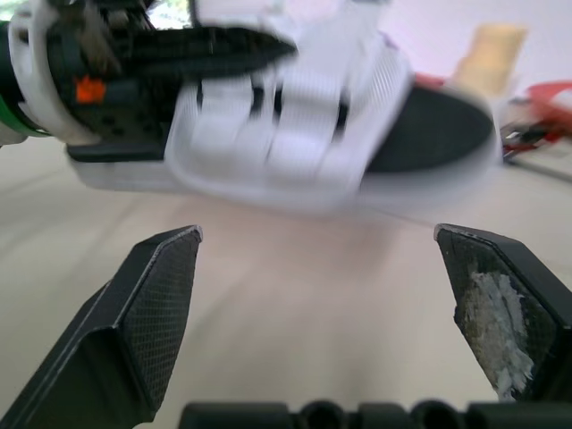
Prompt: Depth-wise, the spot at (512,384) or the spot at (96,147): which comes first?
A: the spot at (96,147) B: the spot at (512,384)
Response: B

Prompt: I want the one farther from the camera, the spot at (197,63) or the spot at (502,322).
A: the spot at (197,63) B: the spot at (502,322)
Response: A

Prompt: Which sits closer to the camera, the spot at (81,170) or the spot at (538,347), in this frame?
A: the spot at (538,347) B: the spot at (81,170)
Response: A

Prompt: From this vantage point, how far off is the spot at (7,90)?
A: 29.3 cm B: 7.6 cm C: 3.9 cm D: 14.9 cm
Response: D

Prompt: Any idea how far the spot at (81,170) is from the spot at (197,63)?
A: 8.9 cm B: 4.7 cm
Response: A

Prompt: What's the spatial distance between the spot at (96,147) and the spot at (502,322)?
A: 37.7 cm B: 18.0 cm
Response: B

